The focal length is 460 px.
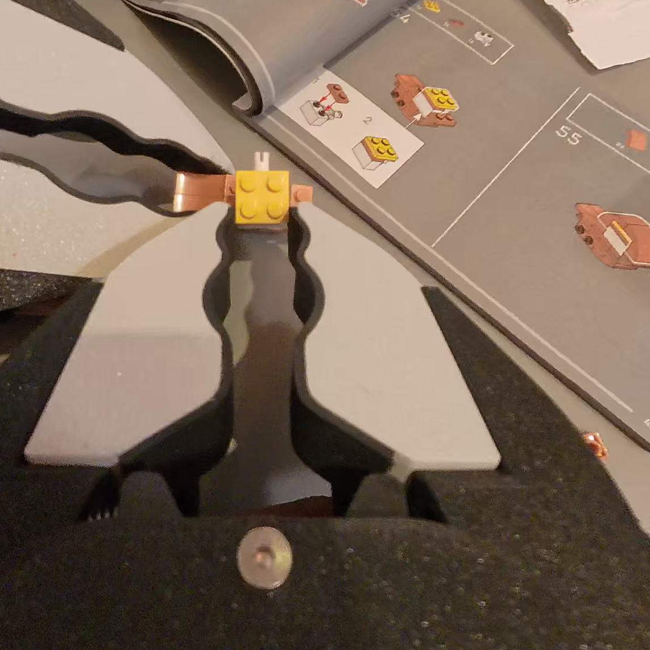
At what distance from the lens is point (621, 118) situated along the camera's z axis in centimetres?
21.0

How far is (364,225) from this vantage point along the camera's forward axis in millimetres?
182

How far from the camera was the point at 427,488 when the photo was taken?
0.068 metres

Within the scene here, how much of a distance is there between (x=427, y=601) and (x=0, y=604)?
1.69 inches

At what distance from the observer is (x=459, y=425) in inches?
2.97

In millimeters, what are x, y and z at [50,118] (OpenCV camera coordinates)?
(-71, -54, 101)

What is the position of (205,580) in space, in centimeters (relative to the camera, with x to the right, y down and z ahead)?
(-1.3, 2.6, 5.2)

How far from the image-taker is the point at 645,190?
0.201 metres

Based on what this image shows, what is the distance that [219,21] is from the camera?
15.3cm

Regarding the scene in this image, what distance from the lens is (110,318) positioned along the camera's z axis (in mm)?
82

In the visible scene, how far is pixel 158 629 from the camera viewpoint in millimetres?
49

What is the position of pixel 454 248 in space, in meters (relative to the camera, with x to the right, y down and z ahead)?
(0.048, -0.032, 0.181)

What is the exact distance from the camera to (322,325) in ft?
0.287
